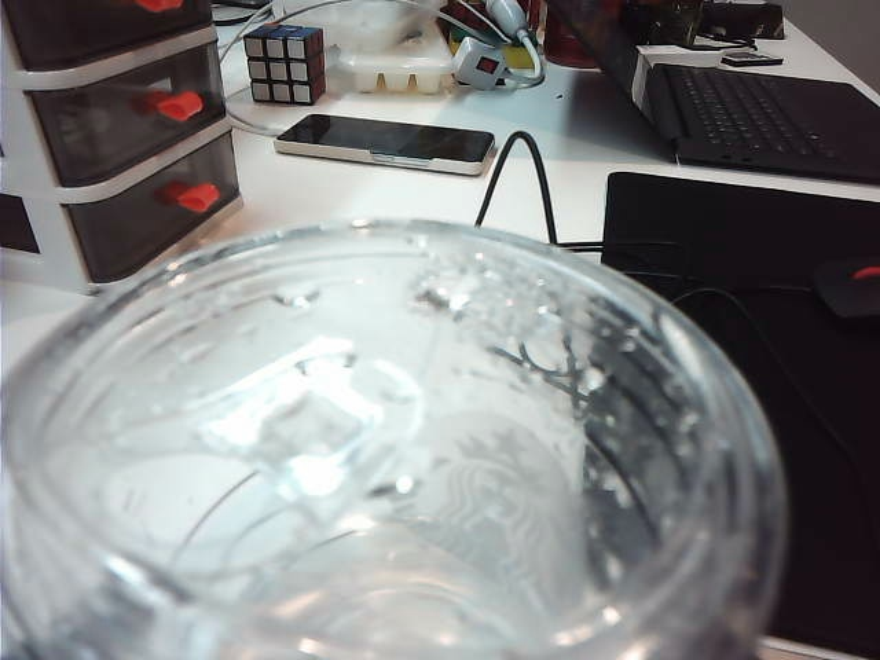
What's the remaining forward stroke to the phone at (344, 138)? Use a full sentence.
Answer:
Ignoring sideways offset, the phone at (344, 138) is ahead of the fingertips along the gripper's axis by 433 millimetres.
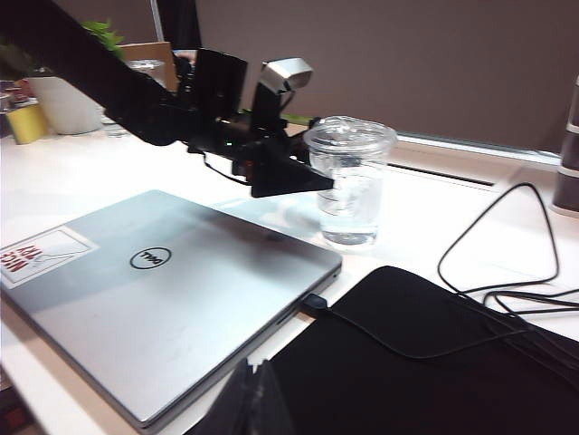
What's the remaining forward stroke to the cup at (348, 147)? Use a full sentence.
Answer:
Ignoring sideways offset, the cup at (348, 147) is ahead of the fingertips along the gripper's axis by 308 millimetres.
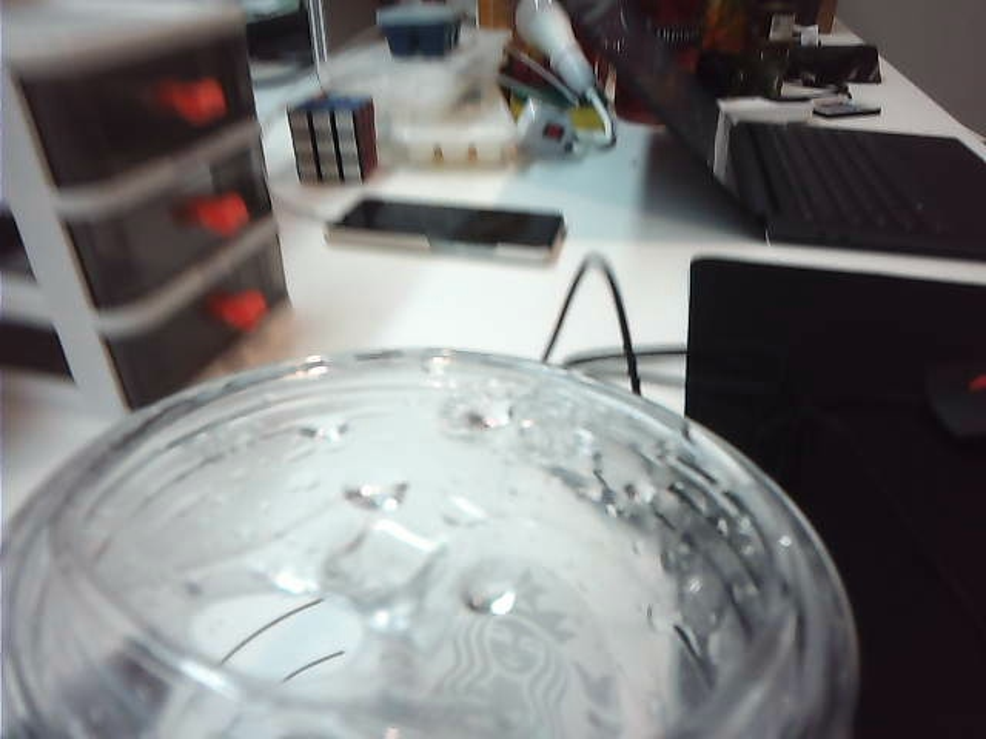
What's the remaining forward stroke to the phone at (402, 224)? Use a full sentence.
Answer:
Ignoring sideways offset, the phone at (402, 224) is ahead of the fingertips along the gripper's axis by 421 millimetres.
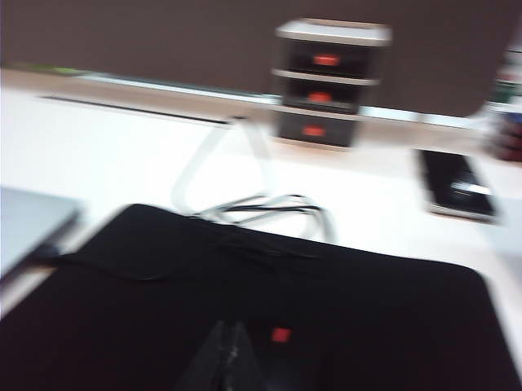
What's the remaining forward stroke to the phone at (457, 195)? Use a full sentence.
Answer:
Ignoring sideways offset, the phone at (457, 195) is ahead of the fingertips along the gripper's axis by 307 millimetres.
